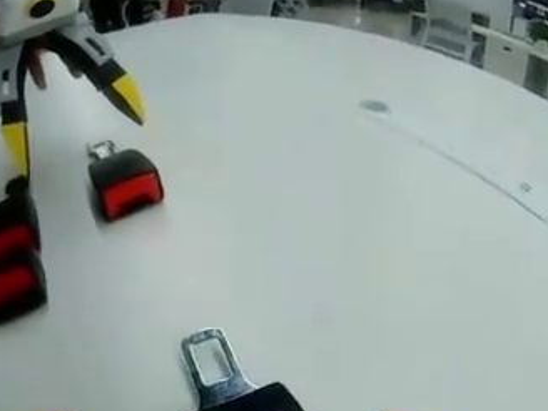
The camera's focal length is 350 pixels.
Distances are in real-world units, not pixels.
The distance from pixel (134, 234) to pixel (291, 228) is 4.4 inches.
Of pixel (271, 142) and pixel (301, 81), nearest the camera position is pixel (271, 142).
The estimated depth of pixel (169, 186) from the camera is 11.4 inches.
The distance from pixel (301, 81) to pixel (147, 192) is 14.2 inches.
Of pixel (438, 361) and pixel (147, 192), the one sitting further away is pixel (147, 192).
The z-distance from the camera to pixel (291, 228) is 9.7 inches.
